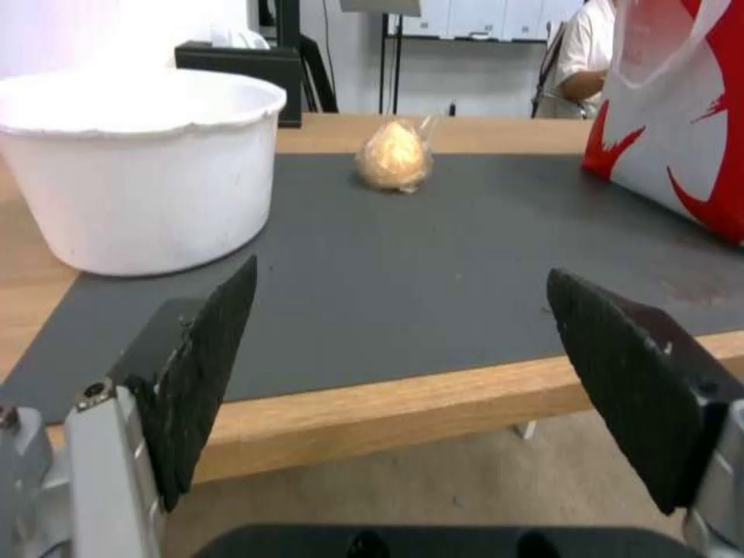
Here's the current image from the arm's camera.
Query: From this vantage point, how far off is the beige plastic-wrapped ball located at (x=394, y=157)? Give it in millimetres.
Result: Maybe 456mm.
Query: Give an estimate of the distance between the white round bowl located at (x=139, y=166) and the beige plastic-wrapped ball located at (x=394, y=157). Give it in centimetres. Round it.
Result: ~28cm
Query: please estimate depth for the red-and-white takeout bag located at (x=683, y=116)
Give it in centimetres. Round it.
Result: Around 42cm.
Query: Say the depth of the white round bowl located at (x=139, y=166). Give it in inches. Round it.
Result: The camera is 10in from the white round bowl located at (x=139, y=166).
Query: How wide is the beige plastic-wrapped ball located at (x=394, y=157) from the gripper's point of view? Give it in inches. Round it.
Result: Probably around 4in.
